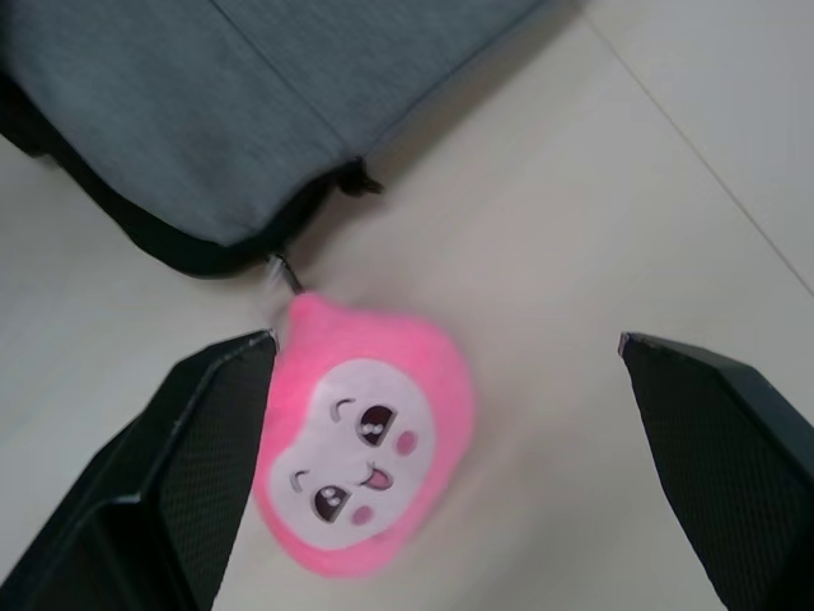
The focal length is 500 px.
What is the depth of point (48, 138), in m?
0.19
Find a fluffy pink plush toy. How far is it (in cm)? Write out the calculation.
Location: (369, 425)
Endpoints: (331, 576), (393, 316)
Size in the image = √((393 - 331)² + (576 - 316)²) = 267 px
True size ≈ 9.5 cm
Distance from the camera = focal length · true size / size in the image = 500 · 9.5 / 267 = 17.8 cm
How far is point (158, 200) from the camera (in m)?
0.17
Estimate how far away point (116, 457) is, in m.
0.06
